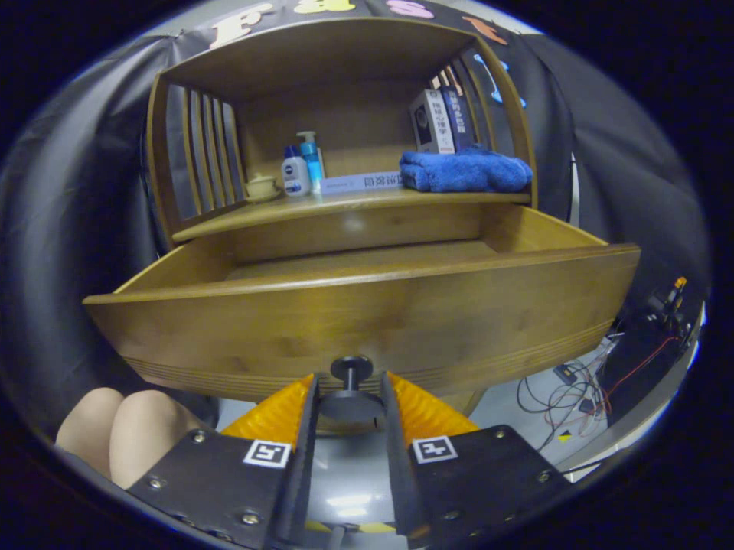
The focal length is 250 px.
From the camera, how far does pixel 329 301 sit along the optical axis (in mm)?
128

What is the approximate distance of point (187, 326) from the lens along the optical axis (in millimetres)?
135

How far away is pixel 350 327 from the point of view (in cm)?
13.5

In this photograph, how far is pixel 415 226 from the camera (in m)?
0.426

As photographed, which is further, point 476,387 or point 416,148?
point 416,148

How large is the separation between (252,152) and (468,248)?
1.929 ft

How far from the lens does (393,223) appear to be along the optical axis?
0.422 meters

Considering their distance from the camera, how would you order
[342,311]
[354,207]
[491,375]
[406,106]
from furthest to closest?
1. [406,106]
2. [354,207]
3. [491,375]
4. [342,311]

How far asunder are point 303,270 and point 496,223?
0.330m

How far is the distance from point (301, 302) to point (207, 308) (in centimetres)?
6.2

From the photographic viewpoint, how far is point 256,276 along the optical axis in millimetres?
395

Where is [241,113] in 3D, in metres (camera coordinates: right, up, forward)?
(-0.327, 0.513, 0.475)

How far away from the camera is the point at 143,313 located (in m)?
0.130

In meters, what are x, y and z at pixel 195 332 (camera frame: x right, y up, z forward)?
(-0.116, -0.044, 0.137)

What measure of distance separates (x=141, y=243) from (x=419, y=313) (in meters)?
0.803

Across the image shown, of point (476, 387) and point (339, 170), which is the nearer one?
point (476, 387)

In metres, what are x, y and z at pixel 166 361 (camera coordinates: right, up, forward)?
(-0.173, -0.085, 0.152)

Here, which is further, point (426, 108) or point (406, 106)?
point (406, 106)

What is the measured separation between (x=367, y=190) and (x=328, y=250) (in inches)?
5.57

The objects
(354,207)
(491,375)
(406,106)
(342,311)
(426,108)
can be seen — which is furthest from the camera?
(406,106)

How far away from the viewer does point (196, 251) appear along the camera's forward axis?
1.052ft

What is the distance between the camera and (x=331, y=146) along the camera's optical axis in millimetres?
553

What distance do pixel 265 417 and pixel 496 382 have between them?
0.172m
